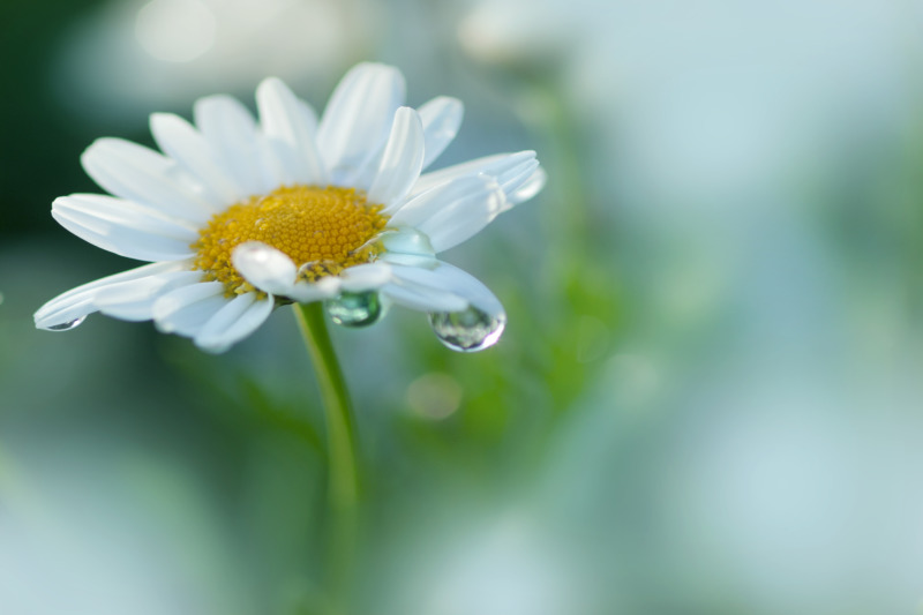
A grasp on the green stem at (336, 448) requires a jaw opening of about 2 mm.
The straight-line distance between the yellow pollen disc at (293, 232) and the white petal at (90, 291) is 15 mm.
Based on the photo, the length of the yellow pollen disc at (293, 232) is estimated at 15 mm.
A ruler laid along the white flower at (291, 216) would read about 35 mm.
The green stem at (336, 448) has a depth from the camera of 105 mm.
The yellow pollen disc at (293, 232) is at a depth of 94 mm.
